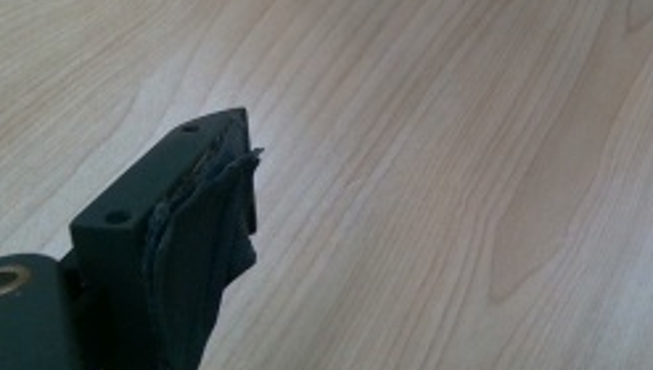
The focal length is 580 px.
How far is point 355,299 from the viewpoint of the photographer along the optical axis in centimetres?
17.6

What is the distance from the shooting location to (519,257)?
0.184 m

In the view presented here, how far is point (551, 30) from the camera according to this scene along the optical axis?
0.213 metres

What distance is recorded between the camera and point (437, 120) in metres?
0.196

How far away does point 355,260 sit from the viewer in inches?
7.06

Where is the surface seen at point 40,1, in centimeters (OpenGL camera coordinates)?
(-9.2, 6.0, -19.7)

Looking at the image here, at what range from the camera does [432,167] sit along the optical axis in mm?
191

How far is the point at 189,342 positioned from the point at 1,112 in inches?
5.31

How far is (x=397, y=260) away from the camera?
180mm

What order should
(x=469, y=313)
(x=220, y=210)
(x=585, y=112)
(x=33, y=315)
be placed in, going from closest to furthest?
(x=33, y=315)
(x=220, y=210)
(x=469, y=313)
(x=585, y=112)

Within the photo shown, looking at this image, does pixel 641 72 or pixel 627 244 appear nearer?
pixel 627 244

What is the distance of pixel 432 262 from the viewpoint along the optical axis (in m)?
0.181

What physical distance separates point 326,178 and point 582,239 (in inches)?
3.52

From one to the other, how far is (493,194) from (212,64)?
0.103 metres

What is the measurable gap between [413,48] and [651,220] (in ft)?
0.347

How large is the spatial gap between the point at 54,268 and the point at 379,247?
0.120 meters

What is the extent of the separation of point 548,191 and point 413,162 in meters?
0.049

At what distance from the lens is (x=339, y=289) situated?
0.579ft

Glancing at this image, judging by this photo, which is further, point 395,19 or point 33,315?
point 395,19

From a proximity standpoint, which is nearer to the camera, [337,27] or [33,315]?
[33,315]

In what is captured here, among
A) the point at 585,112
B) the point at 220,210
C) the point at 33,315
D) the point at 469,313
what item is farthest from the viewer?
the point at 585,112

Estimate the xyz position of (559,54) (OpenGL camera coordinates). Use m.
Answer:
(0.090, 0.051, -0.210)

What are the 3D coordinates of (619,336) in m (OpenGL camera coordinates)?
(0.095, -0.050, -0.179)
